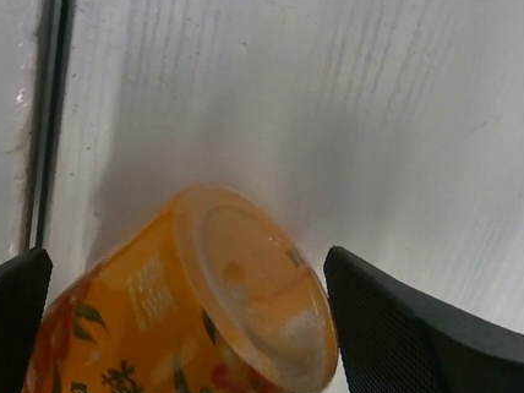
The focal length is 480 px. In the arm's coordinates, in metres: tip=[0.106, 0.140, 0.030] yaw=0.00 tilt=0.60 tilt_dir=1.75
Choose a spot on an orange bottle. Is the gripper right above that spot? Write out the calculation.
Orange bottle: at (164, 360)
Where the gripper would land: (181, 283)
Error right in the image ≈ 0.002 m
Error up in the image ≈ -0.003 m
Image right, in the arm's axes = (cos(yaw), sin(yaw)) = (cos(0.00), sin(0.00)) = (1.000, 0.000)
Image up, in the arm's axes = (-sin(yaw), cos(yaw)) = (0.000, 1.000)
Move = error right × image right + error up × image up = 0.002 × (1.000, 0.000) + (-0.003) × (0.000, 1.000) = (0.002, -0.003) m
New position = tip + move = (0.106, 0.140) + (0.002, -0.003) = (0.108, 0.137) m
Distance to move = √(0.002² + (-0.003)²) = 0.004 m
Lined up (within 0.02 m)? 0.004 < 0.02, so yes
